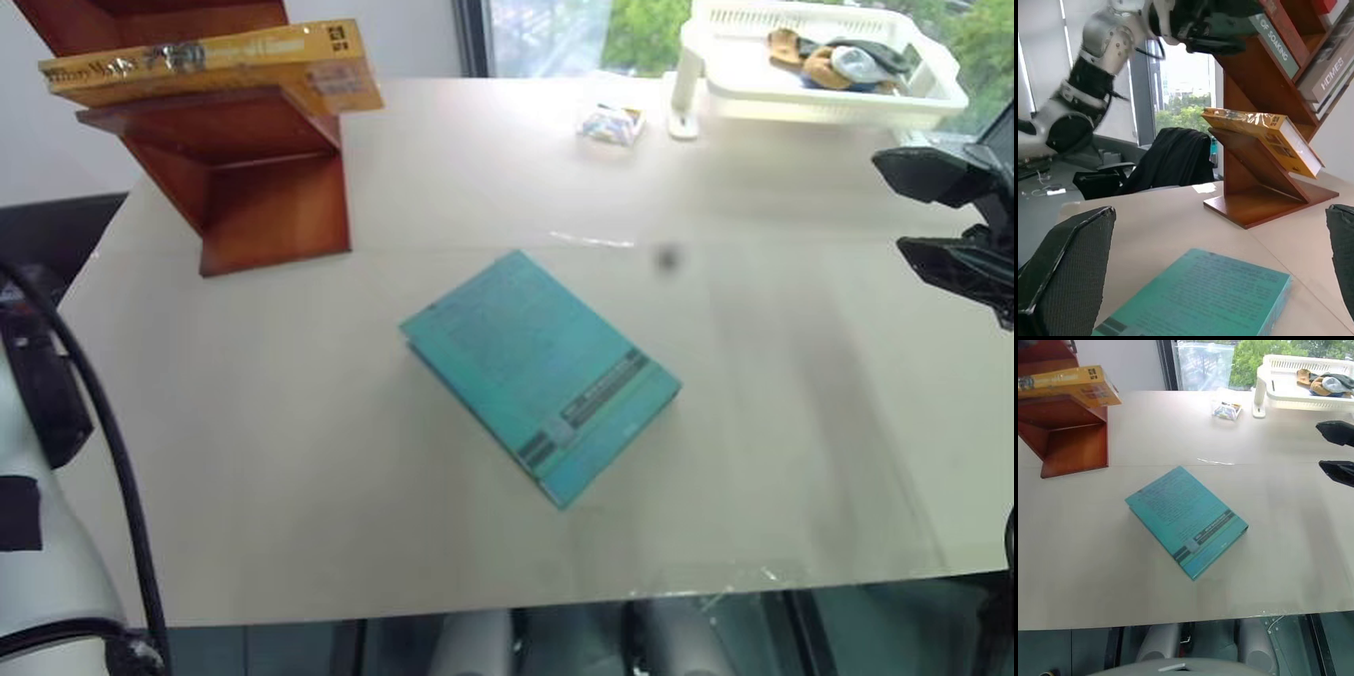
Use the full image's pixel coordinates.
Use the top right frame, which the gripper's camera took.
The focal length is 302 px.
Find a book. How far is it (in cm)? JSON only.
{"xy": [1262, 138], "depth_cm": 54.8}
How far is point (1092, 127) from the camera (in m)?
0.459
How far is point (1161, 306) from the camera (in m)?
0.370
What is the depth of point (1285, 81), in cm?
53.2
